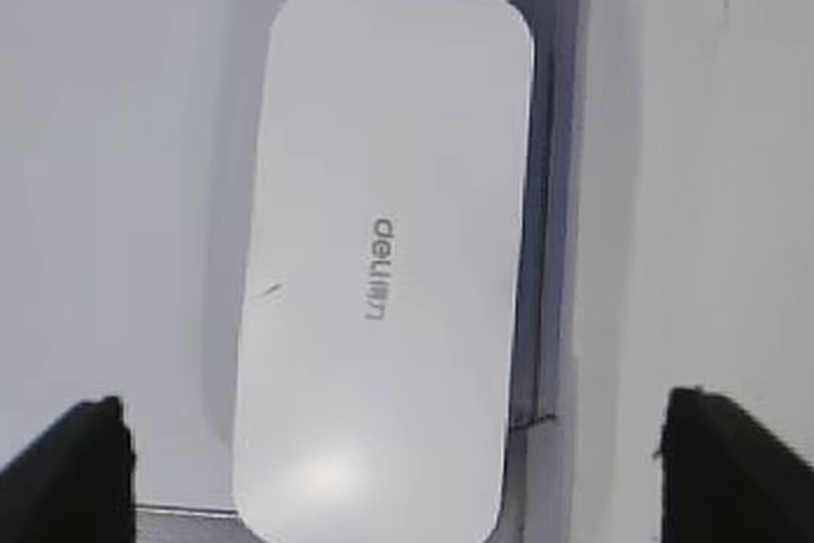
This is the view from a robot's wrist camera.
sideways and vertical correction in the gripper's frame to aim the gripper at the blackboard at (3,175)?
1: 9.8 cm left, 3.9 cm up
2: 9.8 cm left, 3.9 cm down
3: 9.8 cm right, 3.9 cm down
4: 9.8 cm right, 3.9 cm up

2: 9.8 cm left, 3.9 cm down

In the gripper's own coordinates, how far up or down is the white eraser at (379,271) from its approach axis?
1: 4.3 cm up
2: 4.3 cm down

2: 4.3 cm down

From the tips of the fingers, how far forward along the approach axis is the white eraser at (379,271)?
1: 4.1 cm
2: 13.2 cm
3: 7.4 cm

2: 13.2 cm

